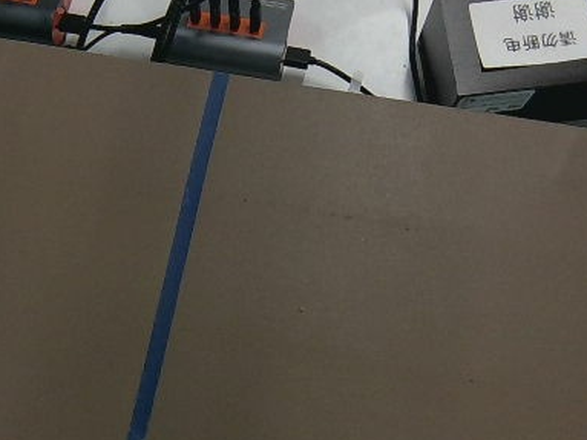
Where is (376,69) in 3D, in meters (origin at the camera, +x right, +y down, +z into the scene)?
(0.063, -0.115, 0.555)

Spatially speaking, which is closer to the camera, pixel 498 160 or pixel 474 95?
pixel 498 160

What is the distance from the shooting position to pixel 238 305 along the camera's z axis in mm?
400

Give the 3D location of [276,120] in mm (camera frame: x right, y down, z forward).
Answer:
(-10, -60, 432)

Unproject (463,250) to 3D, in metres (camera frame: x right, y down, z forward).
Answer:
(0.097, 0.018, 0.413)

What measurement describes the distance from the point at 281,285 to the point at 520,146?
16.4 cm

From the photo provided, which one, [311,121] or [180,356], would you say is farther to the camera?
[311,121]

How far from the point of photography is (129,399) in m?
0.384

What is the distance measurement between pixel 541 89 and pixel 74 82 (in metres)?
0.303

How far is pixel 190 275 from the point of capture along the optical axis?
0.405 m

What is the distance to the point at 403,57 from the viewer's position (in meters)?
0.558

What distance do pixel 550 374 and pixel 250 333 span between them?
0.544 feet

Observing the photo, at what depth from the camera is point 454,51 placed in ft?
1.596

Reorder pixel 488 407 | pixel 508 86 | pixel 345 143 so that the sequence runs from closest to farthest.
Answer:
1. pixel 488 407
2. pixel 345 143
3. pixel 508 86

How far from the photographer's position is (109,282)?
0.402 metres

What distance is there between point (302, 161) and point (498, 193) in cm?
11.5

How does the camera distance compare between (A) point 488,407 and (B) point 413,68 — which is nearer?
(A) point 488,407

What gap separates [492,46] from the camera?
48.7 centimetres

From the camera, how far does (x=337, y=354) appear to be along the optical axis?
1.295 ft

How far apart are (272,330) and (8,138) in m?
0.199

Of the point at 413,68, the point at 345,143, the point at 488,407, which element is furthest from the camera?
the point at 413,68

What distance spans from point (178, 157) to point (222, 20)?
15.2 centimetres

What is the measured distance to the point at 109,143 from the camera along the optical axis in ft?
1.395
